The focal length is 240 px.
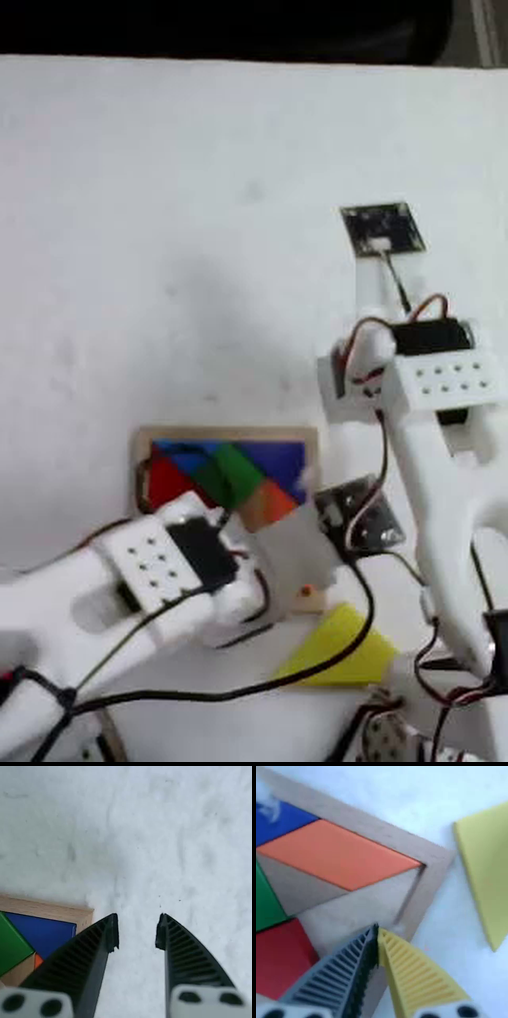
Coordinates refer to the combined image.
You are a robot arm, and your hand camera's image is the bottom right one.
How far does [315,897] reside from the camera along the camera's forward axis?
12.3cm

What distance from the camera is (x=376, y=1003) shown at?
14.2 centimetres

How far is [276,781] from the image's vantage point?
10.8 centimetres

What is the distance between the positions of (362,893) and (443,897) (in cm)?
4.4

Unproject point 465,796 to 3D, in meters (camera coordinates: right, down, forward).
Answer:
(0.039, -0.045, 0.110)

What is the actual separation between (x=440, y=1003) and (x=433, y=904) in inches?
2.30

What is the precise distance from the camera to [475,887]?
4.69 inches

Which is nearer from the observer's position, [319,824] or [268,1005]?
[268,1005]

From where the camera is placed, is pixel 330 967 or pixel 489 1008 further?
pixel 489 1008

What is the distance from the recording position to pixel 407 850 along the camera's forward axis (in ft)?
0.37

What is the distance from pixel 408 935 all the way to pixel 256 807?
0.10 m

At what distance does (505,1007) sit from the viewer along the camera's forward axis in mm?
142

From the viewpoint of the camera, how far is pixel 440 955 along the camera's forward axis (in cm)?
13.7

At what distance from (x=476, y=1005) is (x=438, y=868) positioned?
0.209ft

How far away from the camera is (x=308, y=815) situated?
111 millimetres

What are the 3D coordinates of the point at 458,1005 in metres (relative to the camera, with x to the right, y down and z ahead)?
(0.024, 0.036, 0.074)

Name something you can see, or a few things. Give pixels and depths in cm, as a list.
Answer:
- orange parallelogram (335, 855): 11.6 cm

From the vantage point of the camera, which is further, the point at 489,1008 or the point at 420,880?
the point at 489,1008
